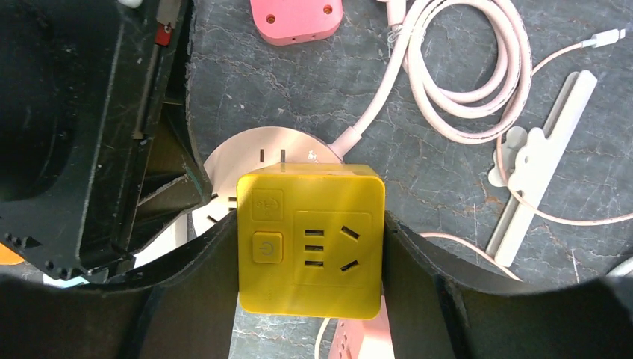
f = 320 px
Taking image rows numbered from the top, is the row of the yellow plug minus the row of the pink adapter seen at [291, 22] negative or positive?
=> positive
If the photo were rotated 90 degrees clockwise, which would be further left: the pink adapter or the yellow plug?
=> the yellow plug
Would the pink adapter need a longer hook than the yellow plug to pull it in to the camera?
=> yes
